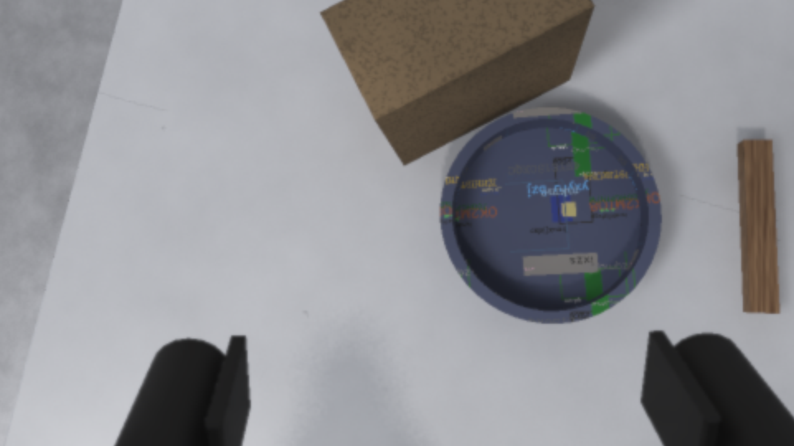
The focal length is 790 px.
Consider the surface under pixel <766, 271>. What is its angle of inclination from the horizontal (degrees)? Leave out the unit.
0
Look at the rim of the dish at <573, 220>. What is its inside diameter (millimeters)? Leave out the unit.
75
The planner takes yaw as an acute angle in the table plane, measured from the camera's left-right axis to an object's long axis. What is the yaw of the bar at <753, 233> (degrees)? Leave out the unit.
88
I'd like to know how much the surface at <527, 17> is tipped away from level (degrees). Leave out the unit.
0
